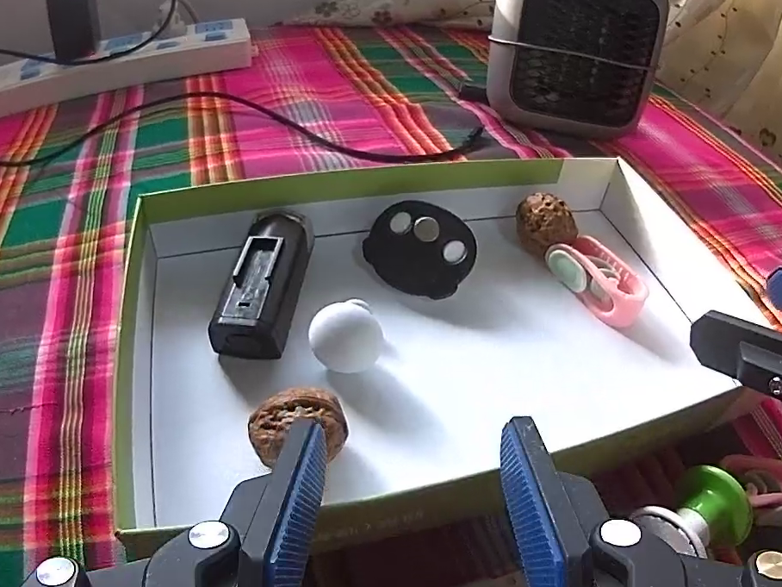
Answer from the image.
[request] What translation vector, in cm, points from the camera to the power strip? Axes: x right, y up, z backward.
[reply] (-23.9, 18.2, -34.8)
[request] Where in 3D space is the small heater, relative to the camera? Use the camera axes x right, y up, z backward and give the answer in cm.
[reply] (10.8, 16.6, -30.8)
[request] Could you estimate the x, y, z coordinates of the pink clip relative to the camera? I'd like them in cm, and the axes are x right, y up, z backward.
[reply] (8.1, 0.7, -22.0)
